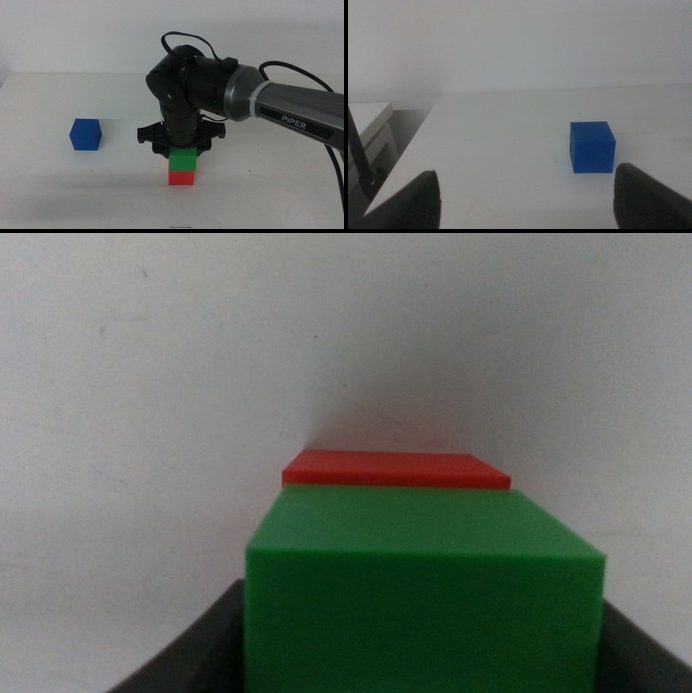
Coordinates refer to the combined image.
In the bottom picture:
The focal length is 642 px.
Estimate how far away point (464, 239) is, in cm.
18.0
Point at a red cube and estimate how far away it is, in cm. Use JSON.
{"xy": [396, 470], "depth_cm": 16.9}
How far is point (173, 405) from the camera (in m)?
0.18
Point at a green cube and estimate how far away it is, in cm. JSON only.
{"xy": [424, 616], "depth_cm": 10.6}
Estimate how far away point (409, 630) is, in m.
0.11
